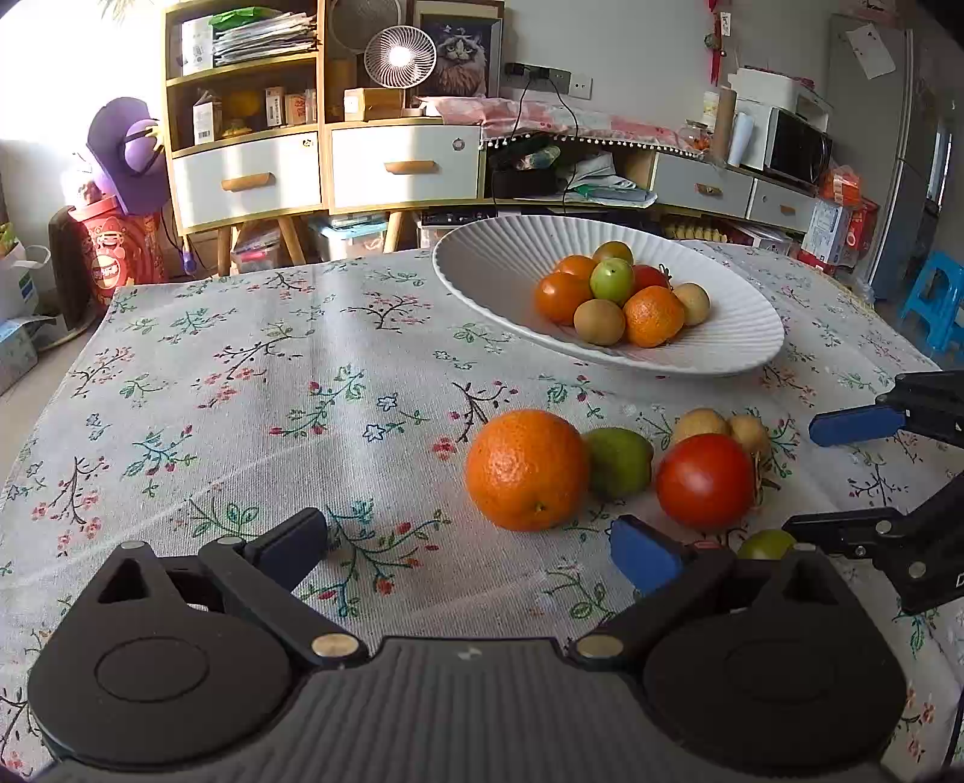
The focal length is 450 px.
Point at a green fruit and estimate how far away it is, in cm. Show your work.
Location: (620, 461)
Edge pixels: (615, 427), (626, 497)
Apparent size = √((626 - 615)² + (497 - 427)²) = 71 px
Actual size ≈ 2.6 cm
Distance = focal length × actual size / apparent size = 450 × 2.6 / 71 = 16.5 cm
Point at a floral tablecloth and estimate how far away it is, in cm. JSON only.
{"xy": [271, 392], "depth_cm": 19.9}
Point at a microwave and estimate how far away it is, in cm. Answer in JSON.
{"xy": [790, 144], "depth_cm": 106.7}
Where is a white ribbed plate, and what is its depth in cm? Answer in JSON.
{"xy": [482, 265], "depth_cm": 25.7}
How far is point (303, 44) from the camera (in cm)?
67.1
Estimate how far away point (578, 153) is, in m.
1.072
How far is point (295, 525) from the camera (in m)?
0.117
